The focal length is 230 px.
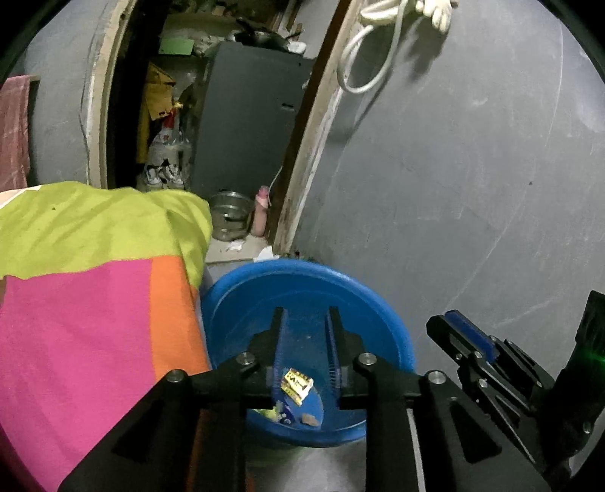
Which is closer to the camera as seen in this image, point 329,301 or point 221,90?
point 329,301

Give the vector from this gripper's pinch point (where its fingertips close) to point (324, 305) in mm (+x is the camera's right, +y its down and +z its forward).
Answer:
(35, 50, 252)

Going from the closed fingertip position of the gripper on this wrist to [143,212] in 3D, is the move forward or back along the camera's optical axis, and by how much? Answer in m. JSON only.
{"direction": "forward", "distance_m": 0.028}

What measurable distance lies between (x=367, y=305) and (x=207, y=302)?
0.230 m

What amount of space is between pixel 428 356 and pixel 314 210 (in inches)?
26.53

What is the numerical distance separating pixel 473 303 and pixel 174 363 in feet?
1.887

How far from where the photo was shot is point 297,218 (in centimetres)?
91.2

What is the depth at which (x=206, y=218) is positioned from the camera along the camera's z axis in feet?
0.741

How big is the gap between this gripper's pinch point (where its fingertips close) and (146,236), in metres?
0.130

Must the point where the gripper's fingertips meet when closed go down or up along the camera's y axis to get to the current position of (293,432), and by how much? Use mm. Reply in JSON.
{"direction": "down", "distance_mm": 111}

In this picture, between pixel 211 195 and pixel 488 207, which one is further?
pixel 211 195

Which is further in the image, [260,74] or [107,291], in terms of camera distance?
[260,74]

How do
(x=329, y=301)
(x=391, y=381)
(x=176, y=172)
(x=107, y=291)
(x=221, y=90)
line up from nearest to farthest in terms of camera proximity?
(x=391, y=381) → (x=107, y=291) → (x=329, y=301) → (x=221, y=90) → (x=176, y=172)

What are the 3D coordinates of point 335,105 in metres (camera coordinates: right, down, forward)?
(0.106, -0.493, 0.650)

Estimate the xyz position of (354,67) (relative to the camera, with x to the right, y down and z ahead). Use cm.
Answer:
(16.5, -61.4, 56.4)

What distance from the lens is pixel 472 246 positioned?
429 millimetres

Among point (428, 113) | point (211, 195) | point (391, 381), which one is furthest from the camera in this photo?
point (211, 195)

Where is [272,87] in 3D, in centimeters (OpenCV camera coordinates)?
(-13.9, -74.4, 83.2)

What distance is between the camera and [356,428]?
16.3 cm

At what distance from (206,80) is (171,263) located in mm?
994

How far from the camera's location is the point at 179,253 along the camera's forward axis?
154 mm

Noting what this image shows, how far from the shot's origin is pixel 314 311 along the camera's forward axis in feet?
1.292

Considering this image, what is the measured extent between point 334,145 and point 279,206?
330mm

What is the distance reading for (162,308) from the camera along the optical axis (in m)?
0.121

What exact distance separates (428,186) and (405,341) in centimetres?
42.4

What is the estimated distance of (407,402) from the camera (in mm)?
64

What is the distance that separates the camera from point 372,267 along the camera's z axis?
2.360 feet
